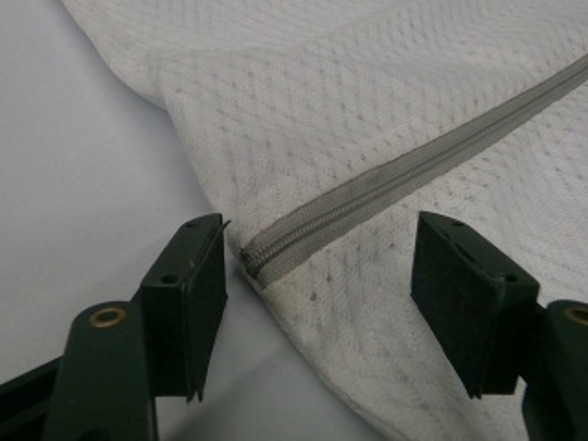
Which one is farther, camera-wise: the surface at (322, 98) or the surface at (10, 302)?
Answer: It's the surface at (322, 98).
Along the viewing direction, how far away is the surface at (429, 61)?
Answer: It's about 16.5 cm away.
Can you tell how far the surface at (81, 67) is from the camera?
Answer: The depth is 15.4 cm.
Depth of the surface at (307, 89) from the viewer?
Answer: 13.9 cm or so.
I'd like the distance from the camera to the surface at (364, 177).
Answer: Roughly 11.2 cm.
Please give distance of the surface at (364, 177) from the surface at (10, 302).
Answer: Somewhere around 10.2 cm.
depth of the surface at (17, 153)
Answer: It's about 12.9 cm away.
